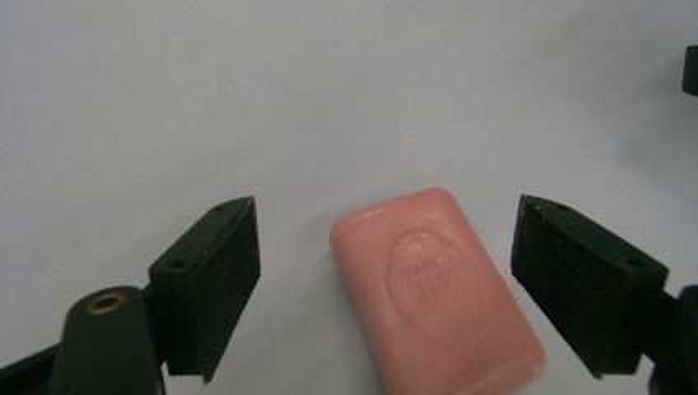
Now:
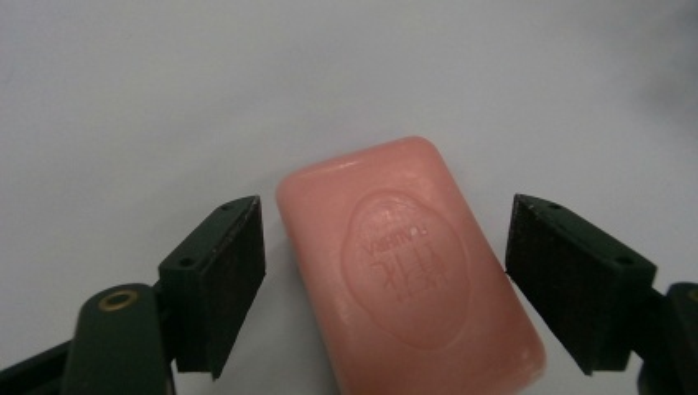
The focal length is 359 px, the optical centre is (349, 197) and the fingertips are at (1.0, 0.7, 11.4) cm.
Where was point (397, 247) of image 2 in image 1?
[427, 272]
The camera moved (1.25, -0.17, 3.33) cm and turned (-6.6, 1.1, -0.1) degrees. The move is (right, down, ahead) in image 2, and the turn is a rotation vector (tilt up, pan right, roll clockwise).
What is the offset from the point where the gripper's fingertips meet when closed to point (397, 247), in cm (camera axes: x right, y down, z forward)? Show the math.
Match in image 1: (427, 272)
Lens distortion: small
With the camera's turn undone = (427, 272) rotated by (6.6, -1.1, 0.1) degrees = (418, 230)
Parallax in x = 418 - 397 = 21 px
Pixels from centre = 418 - 349 = 69 px
Depth = (focal length * move right - pixels from centre * move ahead) / parallax = (359 * 1.25 - 69 * 3.33) / 21 = (448.75 - 229.77) / 21 = 218.98 / 21 = 10.4 cm
Right of the camera = (x - centre x) * depth / focal length = (397 - 349) * 10.4 / 359 = 1.4 cm
Down from the camera = (y - centre y) * depth / focal length = (247 - 197) * 10.4 / 359 = 1.4 cm
From the fingertips = (right, down, depth) - fingertips = (1.4, 1.4, 10.4) - (1.0, 0.7, 11.4) = (0.4, 0.7, -1.0) cm
Would closing now pinch that exact spot? yes
